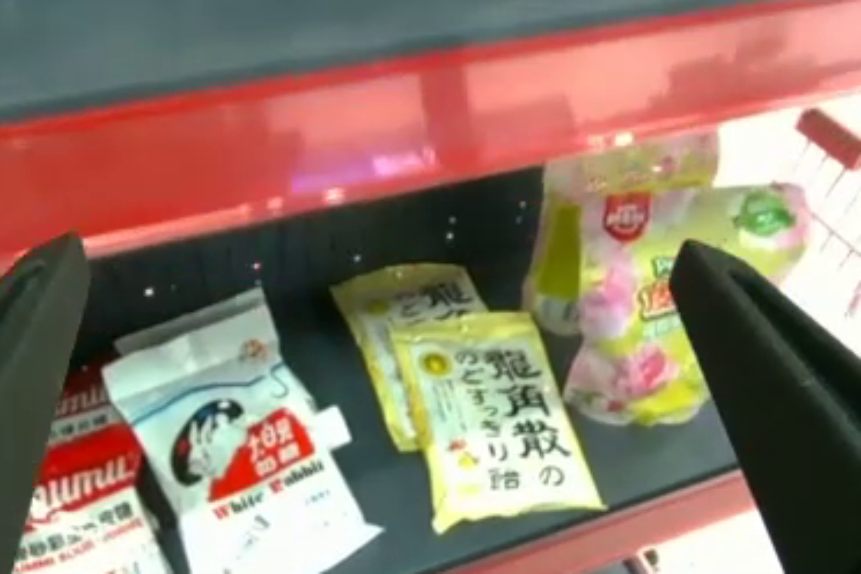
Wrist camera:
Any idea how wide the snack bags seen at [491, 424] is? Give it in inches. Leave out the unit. 4.9
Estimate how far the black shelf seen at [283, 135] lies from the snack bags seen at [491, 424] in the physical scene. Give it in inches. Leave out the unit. 16.9
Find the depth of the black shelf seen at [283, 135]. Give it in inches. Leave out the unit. 8.7
